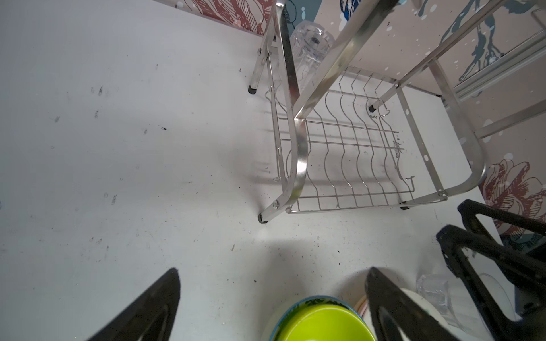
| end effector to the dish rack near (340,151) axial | 307 mm |
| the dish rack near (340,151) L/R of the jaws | right |
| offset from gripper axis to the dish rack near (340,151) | 146 mm to the right, 64 mm down |
